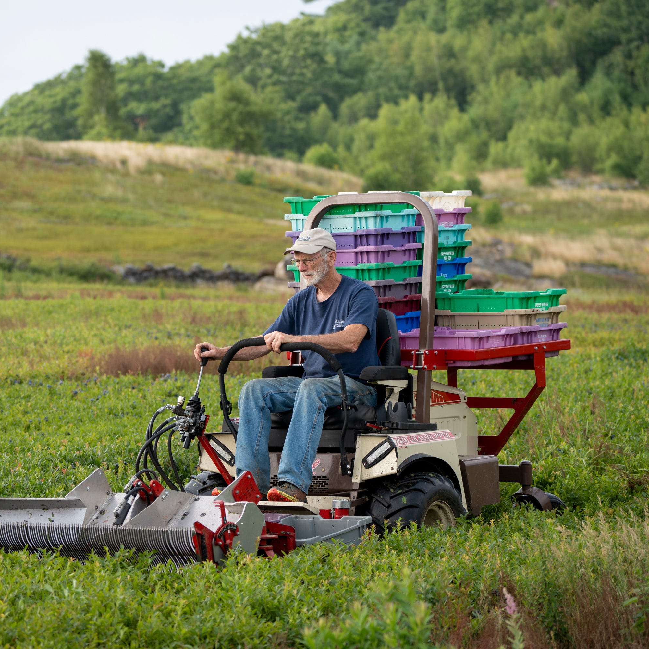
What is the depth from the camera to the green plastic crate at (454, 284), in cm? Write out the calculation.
Opposite edges: (436, 280), (472, 277)
Actual size across the view ≈ 30.0 cm
Apparent size = √((472 − 436)² + (280 − 277)²) = 36 px
Focal length ≈ 1740 px
Depth = focal length × actual size / apparent size = 1740 × 30.0 / 36 = 1450.0 cm
